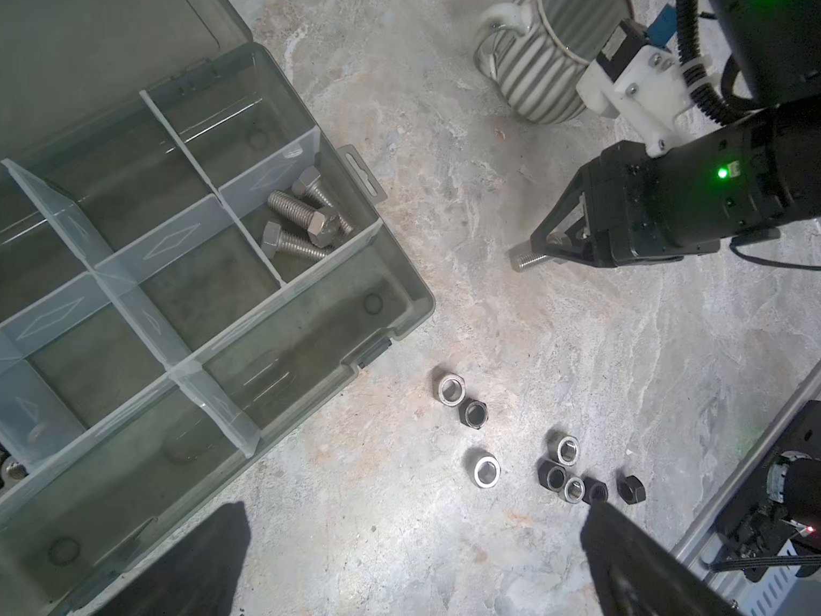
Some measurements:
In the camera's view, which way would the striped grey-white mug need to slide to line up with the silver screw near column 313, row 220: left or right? Left
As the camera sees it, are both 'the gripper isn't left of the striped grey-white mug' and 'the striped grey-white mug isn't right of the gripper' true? No
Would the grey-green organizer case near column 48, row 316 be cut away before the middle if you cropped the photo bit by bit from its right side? No
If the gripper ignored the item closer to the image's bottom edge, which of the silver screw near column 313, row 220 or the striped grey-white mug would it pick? The striped grey-white mug
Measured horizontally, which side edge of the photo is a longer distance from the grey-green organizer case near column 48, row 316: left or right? Right
